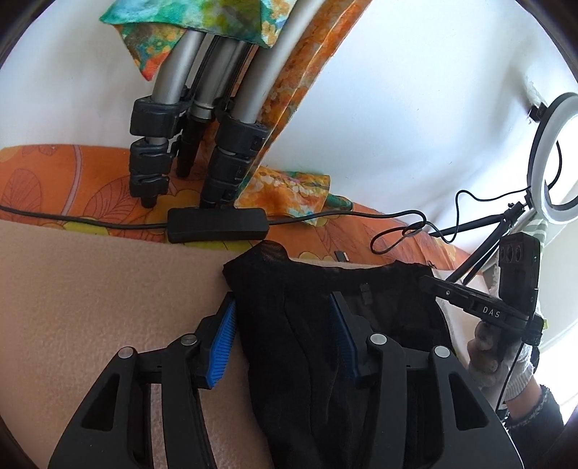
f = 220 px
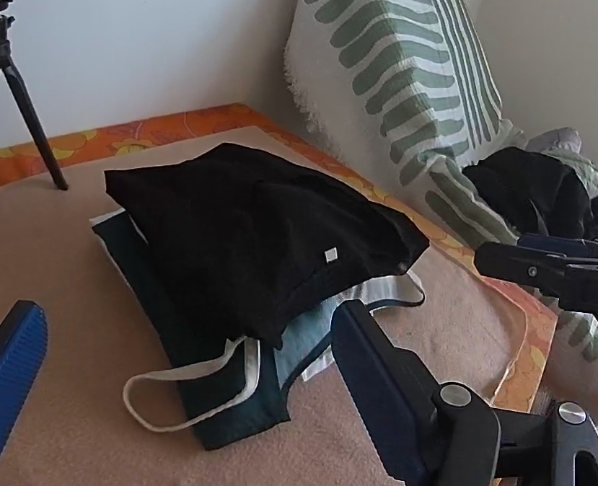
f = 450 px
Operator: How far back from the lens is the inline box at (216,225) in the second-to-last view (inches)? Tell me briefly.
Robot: Roughly 5.2 inches.
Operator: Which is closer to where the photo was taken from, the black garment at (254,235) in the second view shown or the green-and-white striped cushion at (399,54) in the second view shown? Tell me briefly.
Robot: I'd say the black garment.
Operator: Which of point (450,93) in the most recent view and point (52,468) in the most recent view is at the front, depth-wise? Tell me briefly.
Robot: The closer one is point (52,468) in the most recent view.
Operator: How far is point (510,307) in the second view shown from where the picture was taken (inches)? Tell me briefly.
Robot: It's roughly 18.7 inches from the lens.
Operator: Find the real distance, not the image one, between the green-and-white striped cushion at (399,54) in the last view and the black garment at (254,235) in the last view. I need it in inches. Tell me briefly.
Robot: Close to 17.6 inches.
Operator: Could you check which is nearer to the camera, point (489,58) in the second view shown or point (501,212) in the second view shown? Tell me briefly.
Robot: Point (501,212) in the second view shown is closest.
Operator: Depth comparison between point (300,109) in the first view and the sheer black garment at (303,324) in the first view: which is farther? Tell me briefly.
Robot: Point (300,109) in the first view, by depth.
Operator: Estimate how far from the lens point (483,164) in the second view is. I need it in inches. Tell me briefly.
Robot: Point (483,164) in the second view sits about 26.3 inches away.
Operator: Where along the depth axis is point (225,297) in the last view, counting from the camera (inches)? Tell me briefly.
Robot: The depth is 10.6 inches.
